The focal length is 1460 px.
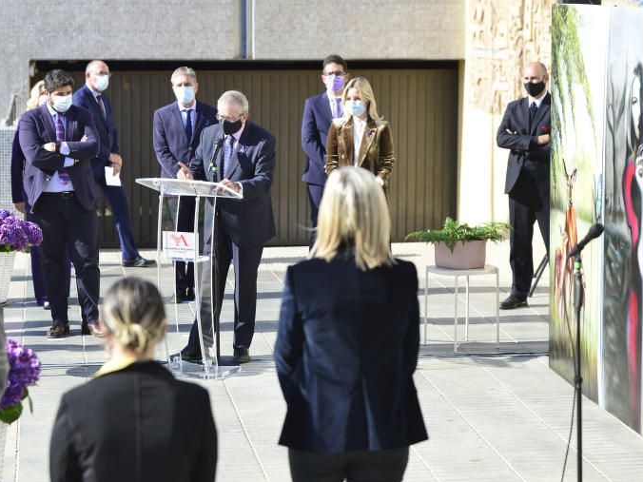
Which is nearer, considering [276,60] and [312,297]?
[312,297]

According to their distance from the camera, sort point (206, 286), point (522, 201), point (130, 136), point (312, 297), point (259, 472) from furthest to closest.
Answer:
1. point (130, 136)
2. point (522, 201)
3. point (206, 286)
4. point (259, 472)
5. point (312, 297)

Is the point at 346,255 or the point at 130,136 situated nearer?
the point at 346,255

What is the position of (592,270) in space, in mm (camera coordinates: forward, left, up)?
(9410, -1728, -189)

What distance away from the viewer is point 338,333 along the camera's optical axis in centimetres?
507

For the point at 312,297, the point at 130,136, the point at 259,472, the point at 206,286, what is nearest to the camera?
the point at 312,297

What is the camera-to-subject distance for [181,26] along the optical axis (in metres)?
15.3

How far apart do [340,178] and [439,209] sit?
37.7 feet

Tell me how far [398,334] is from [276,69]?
36.2ft

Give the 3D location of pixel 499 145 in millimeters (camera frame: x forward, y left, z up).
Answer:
(12140, -1471, 785)

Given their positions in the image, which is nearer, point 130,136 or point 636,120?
point 636,120

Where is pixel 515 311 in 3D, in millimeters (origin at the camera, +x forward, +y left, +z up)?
(12467, -1641, -597)

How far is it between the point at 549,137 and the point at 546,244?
1.18 meters

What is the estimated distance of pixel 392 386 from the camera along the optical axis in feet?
16.9

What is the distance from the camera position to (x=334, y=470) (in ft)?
16.9

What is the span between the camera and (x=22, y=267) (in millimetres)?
14380

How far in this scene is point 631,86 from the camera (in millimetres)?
8634

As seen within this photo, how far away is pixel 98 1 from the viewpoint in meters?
15.2

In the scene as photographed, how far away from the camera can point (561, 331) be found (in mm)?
10044

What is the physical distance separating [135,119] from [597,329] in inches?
299

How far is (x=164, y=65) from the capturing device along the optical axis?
15.7m

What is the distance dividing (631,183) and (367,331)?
13.2ft

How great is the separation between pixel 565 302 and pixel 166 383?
592 centimetres
